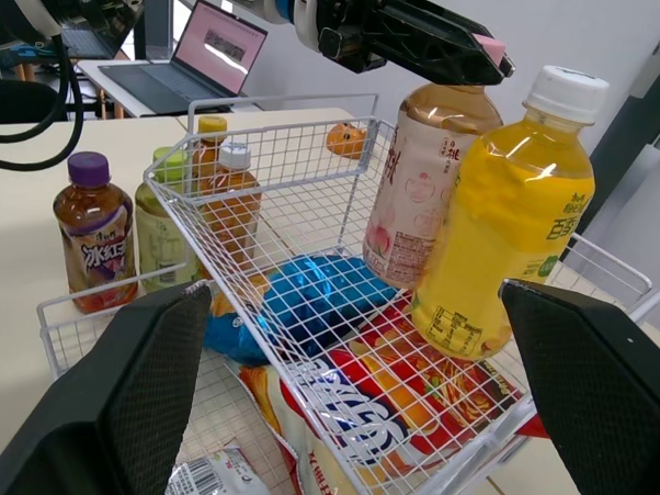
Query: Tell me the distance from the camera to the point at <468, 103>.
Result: 0.238 m
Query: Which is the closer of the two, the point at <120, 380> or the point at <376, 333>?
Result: The point at <120, 380>
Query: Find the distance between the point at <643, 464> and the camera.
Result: 0.060 m
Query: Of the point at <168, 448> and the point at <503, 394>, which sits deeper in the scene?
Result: The point at <503, 394>
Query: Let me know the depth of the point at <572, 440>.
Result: 0.076 m
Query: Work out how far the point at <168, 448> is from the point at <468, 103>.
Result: 0.226 m
